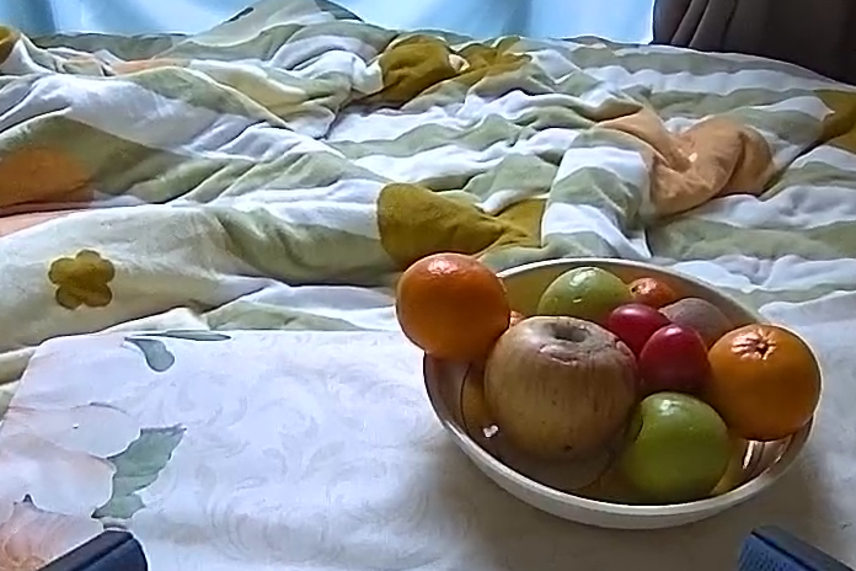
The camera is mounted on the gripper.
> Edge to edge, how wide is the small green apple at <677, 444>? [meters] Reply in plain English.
My estimate is 0.047m.
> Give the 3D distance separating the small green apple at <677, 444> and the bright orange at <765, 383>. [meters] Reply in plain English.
Somewhere around 0.051m.
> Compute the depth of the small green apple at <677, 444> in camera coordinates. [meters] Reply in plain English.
The small green apple at <677, 444> sits about 0.384m away.
